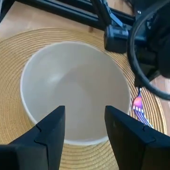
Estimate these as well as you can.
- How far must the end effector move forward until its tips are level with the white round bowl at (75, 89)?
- 0.160 meters.
